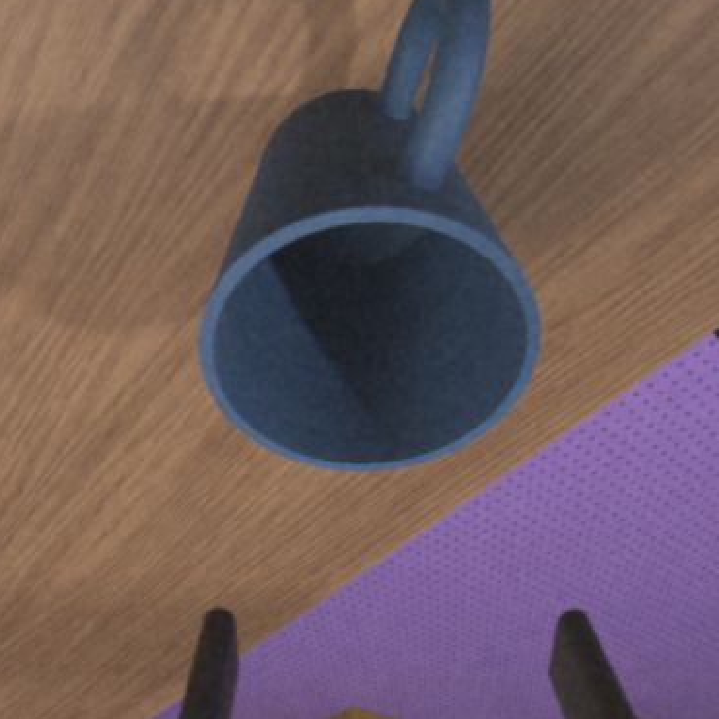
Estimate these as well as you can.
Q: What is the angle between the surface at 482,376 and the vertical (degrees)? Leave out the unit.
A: 5
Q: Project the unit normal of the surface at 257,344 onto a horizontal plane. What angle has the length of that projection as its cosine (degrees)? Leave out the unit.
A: 5
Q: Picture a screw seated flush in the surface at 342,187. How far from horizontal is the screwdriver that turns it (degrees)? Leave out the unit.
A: 5
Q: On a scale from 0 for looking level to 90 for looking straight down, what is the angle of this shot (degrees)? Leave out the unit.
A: 49
